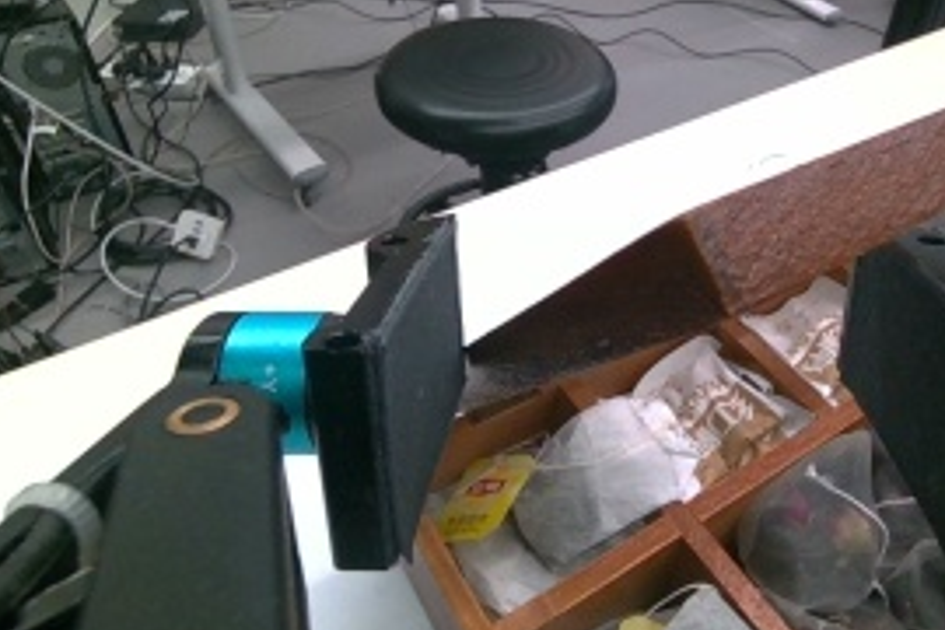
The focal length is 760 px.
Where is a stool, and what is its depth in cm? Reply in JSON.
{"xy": [498, 85], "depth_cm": 95.1}
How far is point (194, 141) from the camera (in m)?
1.61
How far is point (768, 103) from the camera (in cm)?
53.3
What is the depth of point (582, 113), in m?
0.95
